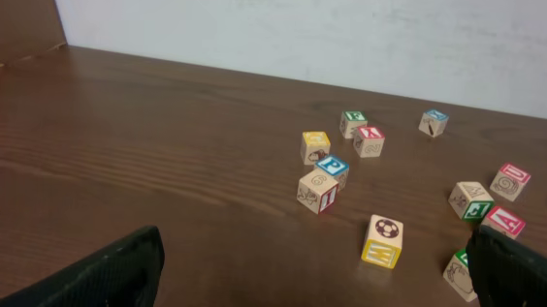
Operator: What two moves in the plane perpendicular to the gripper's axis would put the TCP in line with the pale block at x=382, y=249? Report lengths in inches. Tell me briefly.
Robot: Move 2.4in right and 5.4in down.
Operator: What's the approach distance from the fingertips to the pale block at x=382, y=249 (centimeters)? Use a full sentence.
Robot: Along the tool axis, the pale block at x=382, y=249 sits beyond the tool tip by 12.9cm.
